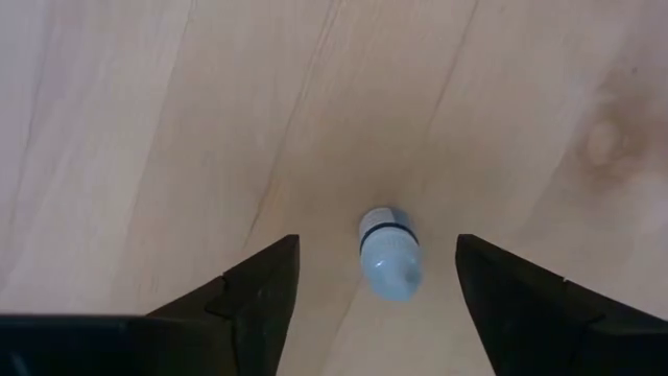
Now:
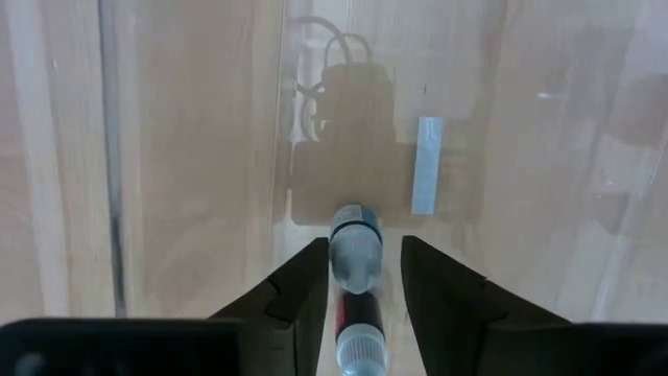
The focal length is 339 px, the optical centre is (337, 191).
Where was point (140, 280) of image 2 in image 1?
out of view
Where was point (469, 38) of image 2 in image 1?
out of view
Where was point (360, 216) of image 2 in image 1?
moved
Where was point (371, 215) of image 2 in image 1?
moved
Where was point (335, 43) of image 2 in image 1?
out of view
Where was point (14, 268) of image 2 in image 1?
out of view
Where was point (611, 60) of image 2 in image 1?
out of view
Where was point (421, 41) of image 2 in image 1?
out of view
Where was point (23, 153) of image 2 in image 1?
out of view
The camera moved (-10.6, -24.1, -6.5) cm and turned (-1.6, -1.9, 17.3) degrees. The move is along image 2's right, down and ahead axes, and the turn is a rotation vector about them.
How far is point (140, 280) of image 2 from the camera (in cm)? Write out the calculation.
In image 1: out of view, so can't triangulate
Estimated depth: about 15.2 cm
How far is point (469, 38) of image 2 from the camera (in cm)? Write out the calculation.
In image 1: out of view, so can't triangulate
Estimated depth: about 12.7 cm
